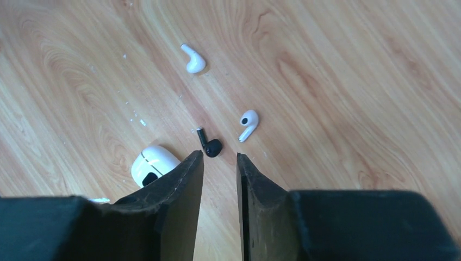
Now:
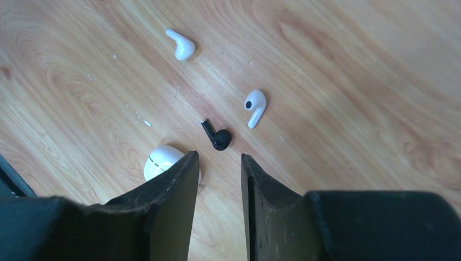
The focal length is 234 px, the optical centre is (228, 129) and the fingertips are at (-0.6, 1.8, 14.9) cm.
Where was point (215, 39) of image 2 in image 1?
[223, 62]
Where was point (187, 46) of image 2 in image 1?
[200, 62]
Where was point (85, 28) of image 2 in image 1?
[101, 24]
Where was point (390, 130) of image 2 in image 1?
[350, 159]
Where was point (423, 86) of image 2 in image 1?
[376, 130]
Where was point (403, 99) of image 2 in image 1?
[362, 136]
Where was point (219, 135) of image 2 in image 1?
[211, 144]
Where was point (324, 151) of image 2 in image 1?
[298, 170]
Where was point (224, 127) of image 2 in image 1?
[217, 138]
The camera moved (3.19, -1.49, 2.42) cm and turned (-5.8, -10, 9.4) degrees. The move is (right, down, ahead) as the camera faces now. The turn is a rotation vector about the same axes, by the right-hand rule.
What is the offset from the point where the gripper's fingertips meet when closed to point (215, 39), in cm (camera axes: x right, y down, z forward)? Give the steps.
Match in image 1: (223, 62)
Lens distortion: small
With the camera's turn undone = (223, 62) rotated by (5.8, 10, -9.4) degrees = (251, 33)
Parallax in x = 251 − 215 = 36 px
Pixels from centre = 251 − 228 = 23 px
Depth = (focal length × move right − pixels from centre × move ahead) ÷ parallax = (234 × 3.19 − 23 × 2.42) ÷ 36 = (746.46 − 55.66) ÷ 36 = 690.8 ÷ 36 = 19.2 cm
Right of the camera = (x − centre x) × depth ÷ focal length = (215 − 228) × 19.2 ÷ 234 = -1.1 cm
Down from the camera = (y − centre y) × depth ÷ focal length = (39 − 129) × 19.2 ÷ 234 = -7.4 cm
From the fingertips = (right, down, depth) − fingertips = (-1.1, -7.4, 19.2) − (-0.6, 1.8, 14.9) = (-0.5, -9.2, 4.3) cm
Is that point where the fingertips would close? no
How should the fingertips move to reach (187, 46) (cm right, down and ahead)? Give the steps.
Match in image 1: (200, 62)
Lens distortion: small
With the camera's turn undone = (200, 62) rotated by (5.8, 10, -9.4) degrees = (228, 39)
Parallax in x = 228 − 187 = 41 px
Pixels from centre = 228 − 228 = 0 px
Depth = (focal length × move right − pixels from centre × move ahead) ÷ parallax = (234 × 3.19 − 0 × 2.42) ÷ 41 = (746.46 − 0) ÷ 41 = 746.46 ÷ 41 = 18.2 cm
Right of the camera = (x − centre x) × depth ÷ focal length = (187 − 228) × 18.2 ÷ 234 = -3.2 cm
Down from the camera = (y − centre y) × depth ÷ focal length = (46 − 129) × 18.2 ÷ 234 = -6.5 cm
From the fingertips = (right, down, depth) − fingertips = (-3.2, -6.5, 18.2) − (-0.6, 1.8, 14.9) = (-2.6, -8.3, 3.3) cm
Is that point where the fingertips would close? no
